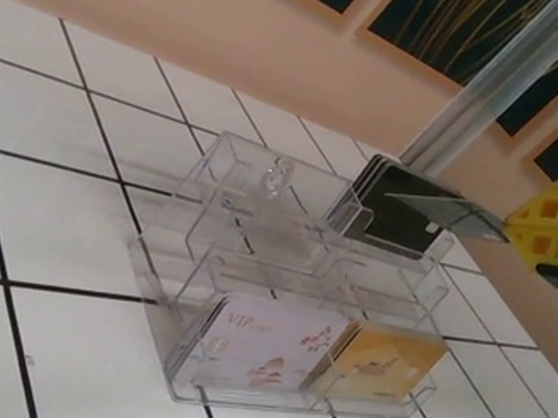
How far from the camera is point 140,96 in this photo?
1.779 feet

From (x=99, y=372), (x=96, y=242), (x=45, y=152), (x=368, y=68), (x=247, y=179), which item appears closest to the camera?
(x=99, y=372)

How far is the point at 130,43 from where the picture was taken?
603mm

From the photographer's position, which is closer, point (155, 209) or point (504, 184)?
point (155, 209)

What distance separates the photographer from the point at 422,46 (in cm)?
80.8

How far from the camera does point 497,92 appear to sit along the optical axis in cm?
88.6

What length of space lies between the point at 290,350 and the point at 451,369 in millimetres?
239

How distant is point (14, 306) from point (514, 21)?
28.61 inches

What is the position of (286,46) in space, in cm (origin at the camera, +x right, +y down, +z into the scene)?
(0.7, -16.9, 71.2)

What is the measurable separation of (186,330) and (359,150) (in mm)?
484

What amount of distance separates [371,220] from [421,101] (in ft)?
1.59

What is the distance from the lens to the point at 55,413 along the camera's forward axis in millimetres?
276

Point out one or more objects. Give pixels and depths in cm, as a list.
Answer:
- orange card [387,366]: 42.9 cm
- pale flowered card [247,335]: 34.2 cm

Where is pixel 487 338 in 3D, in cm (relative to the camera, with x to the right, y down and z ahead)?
(19.4, 12.3, 65.7)

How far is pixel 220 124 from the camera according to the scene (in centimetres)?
60.8

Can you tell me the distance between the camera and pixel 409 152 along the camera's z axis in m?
0.94

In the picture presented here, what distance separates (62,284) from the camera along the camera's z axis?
33.4 cm

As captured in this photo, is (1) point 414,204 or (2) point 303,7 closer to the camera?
(1) point 414,204
